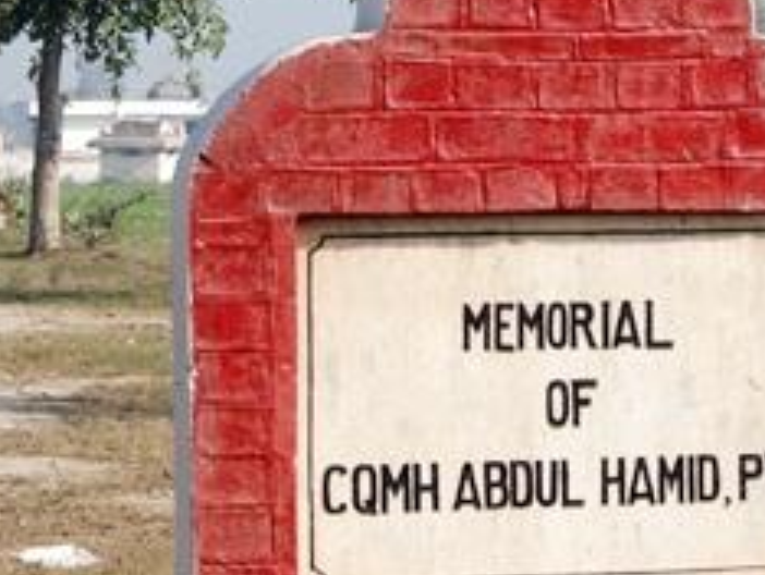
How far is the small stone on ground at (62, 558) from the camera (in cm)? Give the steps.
Edges: (15, 558), (100, 558)
Real span ≈ 35.3 cm
Span in pixels = 100 - 15 = 85 px
Focal length ≈ 2580 px
Depth = focal length · real span / span in pixels = 2580 · 35.3 / 85 = 1071.5 cm
